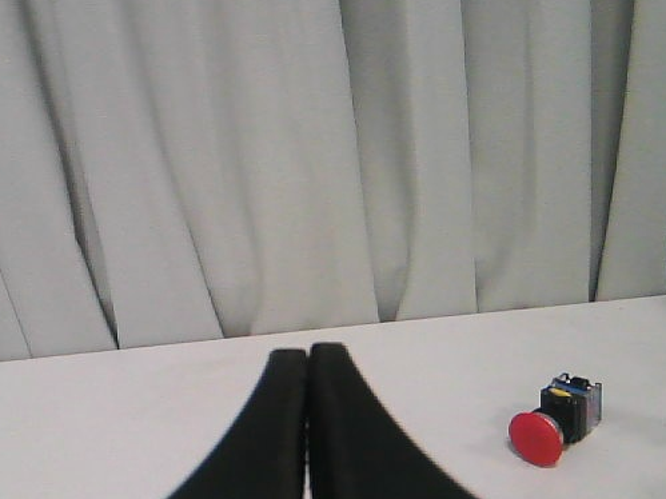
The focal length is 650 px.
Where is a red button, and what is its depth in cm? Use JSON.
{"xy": [535, 434], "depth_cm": 44.8}
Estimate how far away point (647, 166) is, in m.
0.63
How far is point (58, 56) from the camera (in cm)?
58.4
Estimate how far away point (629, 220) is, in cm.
65.4
